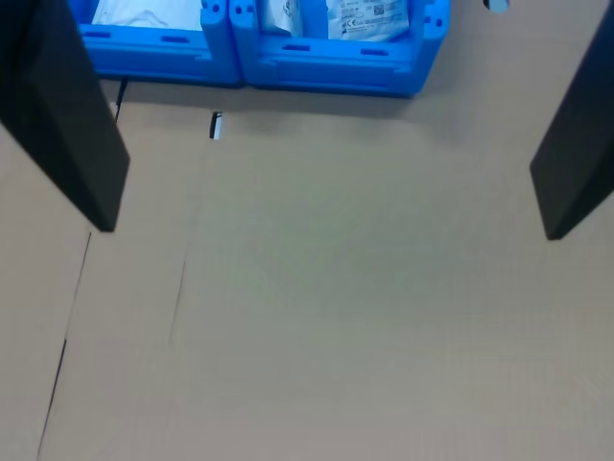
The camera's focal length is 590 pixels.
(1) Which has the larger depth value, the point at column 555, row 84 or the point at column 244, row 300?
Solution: The point at column 555, row 84.
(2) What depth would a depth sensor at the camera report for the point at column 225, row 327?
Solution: 16.6 in.
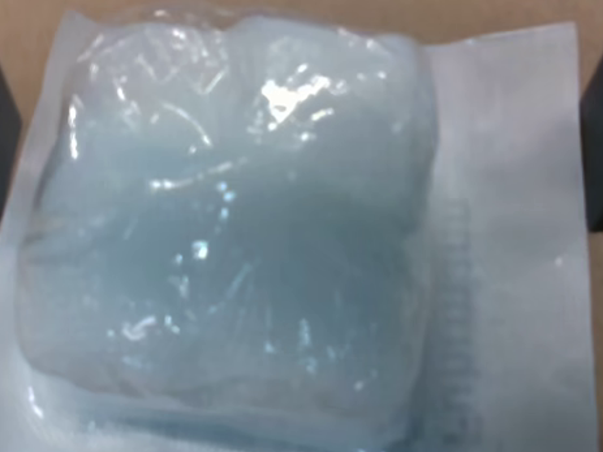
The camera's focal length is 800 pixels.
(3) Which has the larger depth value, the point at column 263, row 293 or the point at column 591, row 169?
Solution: The point at column 591, row 169.
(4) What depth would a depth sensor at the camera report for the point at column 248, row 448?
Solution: 4.4 in.
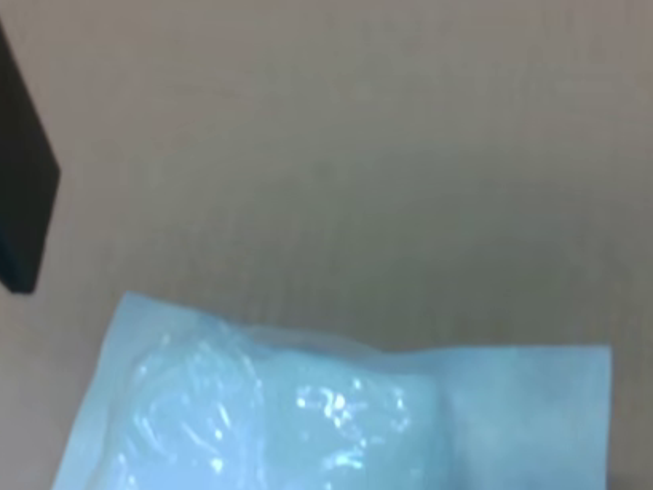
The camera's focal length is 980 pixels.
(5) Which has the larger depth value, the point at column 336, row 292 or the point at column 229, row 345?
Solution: The point at column 336, row 292.
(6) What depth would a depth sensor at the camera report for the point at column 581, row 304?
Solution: 7.0 in.
